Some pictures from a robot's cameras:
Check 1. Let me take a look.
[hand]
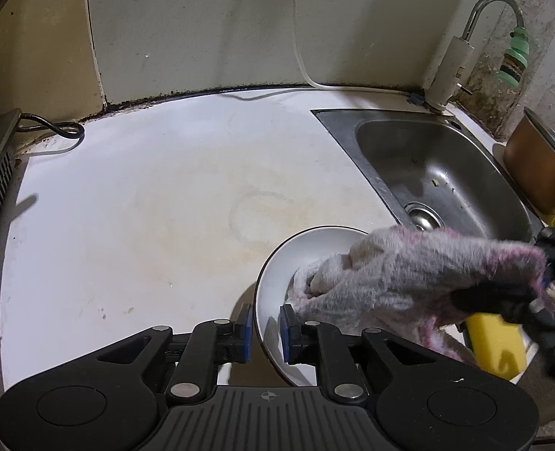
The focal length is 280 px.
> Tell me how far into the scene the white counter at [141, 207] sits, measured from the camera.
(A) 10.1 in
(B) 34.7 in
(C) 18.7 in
A
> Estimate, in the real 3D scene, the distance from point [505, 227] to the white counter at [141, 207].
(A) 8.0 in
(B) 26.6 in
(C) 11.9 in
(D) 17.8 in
B
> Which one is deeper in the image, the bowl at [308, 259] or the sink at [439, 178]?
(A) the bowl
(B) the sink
B
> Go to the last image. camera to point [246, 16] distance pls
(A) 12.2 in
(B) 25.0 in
A
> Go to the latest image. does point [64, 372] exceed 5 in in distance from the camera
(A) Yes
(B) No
B
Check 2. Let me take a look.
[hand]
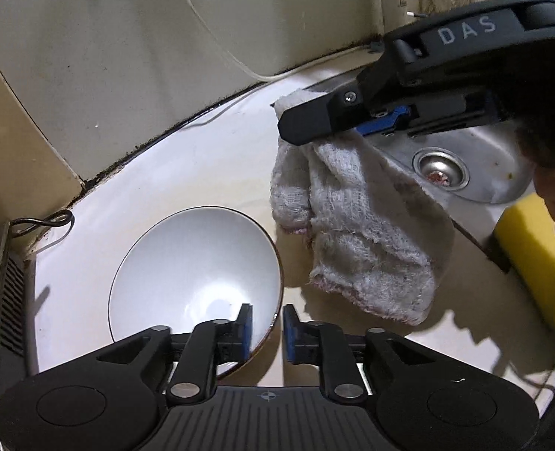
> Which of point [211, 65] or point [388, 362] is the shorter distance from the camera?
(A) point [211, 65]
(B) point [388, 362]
B
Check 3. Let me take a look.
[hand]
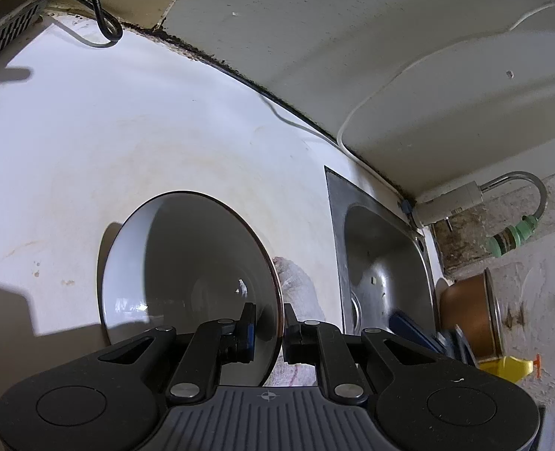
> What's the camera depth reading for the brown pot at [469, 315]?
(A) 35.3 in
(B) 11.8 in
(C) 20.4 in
C
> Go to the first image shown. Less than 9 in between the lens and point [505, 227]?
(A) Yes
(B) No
B
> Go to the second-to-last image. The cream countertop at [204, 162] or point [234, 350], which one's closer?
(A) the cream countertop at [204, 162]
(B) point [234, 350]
B
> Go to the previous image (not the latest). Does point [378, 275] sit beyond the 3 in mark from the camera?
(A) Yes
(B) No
A
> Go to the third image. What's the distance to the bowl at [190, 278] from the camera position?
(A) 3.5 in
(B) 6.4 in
B
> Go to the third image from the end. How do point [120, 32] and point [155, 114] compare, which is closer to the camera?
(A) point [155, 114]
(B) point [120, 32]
B
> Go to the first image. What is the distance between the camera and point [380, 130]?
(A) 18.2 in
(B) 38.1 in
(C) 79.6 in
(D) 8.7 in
A
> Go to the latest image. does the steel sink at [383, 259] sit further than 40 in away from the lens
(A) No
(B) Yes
A
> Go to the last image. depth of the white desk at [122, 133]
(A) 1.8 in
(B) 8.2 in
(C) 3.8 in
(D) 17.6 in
B
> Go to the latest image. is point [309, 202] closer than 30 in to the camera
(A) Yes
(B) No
A
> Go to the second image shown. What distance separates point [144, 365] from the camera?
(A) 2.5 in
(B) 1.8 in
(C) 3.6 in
A
